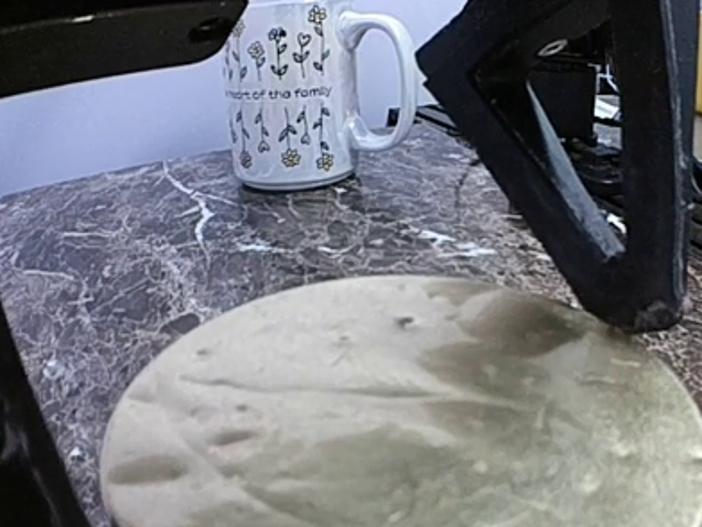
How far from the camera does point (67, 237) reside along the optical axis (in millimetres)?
349

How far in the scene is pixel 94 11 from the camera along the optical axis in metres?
0.081

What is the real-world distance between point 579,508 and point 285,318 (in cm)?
5.4

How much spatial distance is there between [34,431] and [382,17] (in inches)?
13.77

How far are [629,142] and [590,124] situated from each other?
365mm

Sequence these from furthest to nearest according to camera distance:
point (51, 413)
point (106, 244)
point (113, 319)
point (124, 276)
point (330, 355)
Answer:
point (106, 244) > point (124, 276) > point (113, 319) > point (51, 413) > point (330, 355)

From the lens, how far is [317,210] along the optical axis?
35.3 centimetres

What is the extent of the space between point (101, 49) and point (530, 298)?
8.2 centimetres

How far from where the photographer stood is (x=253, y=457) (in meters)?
0.070

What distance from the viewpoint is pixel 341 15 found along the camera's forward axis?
13.90 inches

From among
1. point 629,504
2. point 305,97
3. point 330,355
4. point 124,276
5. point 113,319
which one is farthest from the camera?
point 305,97

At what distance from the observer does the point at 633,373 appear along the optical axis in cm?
8.2

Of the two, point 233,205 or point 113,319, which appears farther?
point 233,205

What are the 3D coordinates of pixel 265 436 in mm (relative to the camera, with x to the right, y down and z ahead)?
(-11, 21, 73)

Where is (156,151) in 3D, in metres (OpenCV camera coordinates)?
(-0.180, -0.105, 0.546)

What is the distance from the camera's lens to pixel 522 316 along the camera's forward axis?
0.097 m

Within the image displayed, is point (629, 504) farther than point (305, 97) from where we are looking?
No

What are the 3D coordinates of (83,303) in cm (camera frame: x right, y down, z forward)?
(-12.4, 1.7, 26.7)

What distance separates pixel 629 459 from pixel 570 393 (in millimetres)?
14

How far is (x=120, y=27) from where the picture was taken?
3.41 inches

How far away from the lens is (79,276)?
29.4 cm

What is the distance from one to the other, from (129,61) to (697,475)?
0.105m

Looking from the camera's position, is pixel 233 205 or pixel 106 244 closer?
pixel 106 244
